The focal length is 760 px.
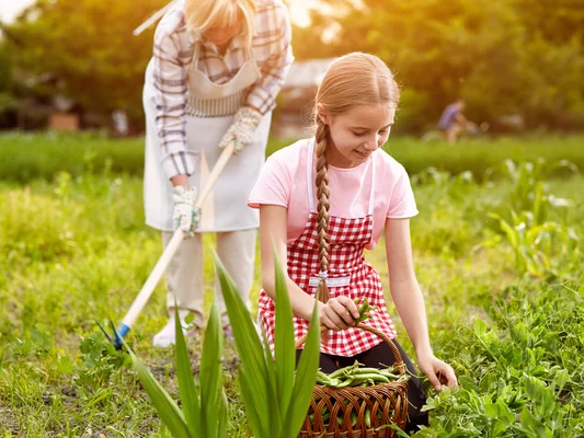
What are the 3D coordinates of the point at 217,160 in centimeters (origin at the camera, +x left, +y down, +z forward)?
(32, -25, 327)

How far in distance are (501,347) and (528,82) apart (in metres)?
16.2

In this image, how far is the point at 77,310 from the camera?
11.8ft

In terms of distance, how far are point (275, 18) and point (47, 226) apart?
262 cm

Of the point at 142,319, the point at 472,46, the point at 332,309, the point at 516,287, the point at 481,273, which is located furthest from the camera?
the point at 472,46

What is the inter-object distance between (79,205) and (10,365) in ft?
11.1

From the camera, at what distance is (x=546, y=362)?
2034mm

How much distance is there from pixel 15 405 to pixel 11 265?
2.34 meters

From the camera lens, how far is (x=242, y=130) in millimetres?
3189

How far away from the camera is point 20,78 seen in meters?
25.4

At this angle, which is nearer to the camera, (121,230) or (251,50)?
(251,50)

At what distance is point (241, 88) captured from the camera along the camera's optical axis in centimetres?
317

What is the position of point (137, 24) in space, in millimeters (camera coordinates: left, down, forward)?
(4729, -5953, 23303)

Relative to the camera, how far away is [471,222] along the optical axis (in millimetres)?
5747

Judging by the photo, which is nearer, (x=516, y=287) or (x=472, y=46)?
(x=516, y=287)

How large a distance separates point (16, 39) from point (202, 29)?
22.0m

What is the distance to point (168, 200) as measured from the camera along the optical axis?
3.27m

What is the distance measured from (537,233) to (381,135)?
2563 millimetres

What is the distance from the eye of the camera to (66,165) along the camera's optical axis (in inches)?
326

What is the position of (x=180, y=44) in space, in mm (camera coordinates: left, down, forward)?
(441, -690, 3009)

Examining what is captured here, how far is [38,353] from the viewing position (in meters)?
2.66

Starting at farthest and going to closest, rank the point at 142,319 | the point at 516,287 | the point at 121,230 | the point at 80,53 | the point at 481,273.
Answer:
the point at 80,53 > the point at 121,230 > the point at 481,273 > the point at 142,319 > the point at 516,287

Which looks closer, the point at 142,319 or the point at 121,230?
the point at 142,319
